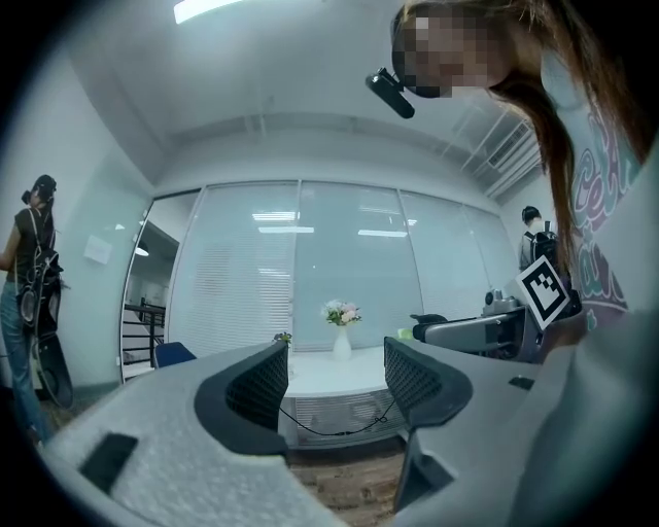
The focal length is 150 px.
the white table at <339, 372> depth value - 25 in
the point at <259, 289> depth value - 43 in
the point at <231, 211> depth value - 51 in
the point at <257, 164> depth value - 58 in
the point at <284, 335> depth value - 34 in
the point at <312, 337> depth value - 41 in
